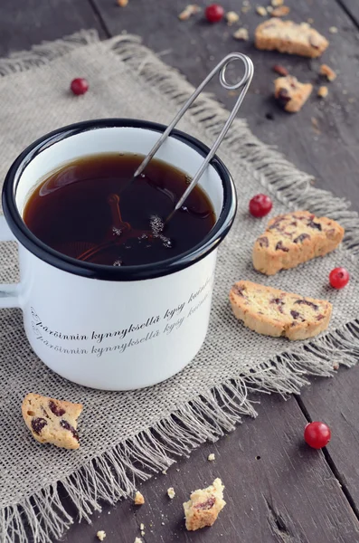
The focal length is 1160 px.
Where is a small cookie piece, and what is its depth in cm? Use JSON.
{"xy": [278, 311], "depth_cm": 47.2}
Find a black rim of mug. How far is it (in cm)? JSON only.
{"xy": [103, 269], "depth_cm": 38.6}
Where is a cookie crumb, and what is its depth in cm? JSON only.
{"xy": [204, 506], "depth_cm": 41.2}
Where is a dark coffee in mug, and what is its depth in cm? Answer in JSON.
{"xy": [118, 211], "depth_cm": 42.9}
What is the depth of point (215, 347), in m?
0.47
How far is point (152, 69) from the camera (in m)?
0.59
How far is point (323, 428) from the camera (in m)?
0.44
